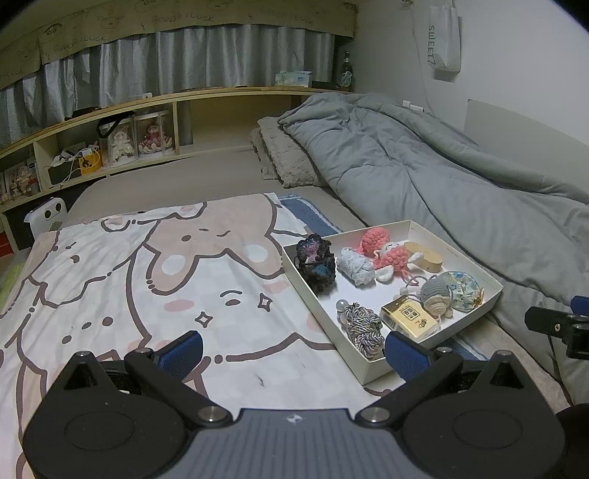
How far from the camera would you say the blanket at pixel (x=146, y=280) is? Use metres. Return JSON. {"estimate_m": 0.442}
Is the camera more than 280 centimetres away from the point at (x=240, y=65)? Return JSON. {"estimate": false}
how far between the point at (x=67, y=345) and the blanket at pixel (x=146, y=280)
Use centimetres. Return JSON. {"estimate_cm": 19.2}
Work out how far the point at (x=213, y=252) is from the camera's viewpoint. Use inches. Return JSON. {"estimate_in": 20.8}
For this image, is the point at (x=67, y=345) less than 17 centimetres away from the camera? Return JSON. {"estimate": false}
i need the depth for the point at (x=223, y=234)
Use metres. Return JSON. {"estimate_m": 0.590}
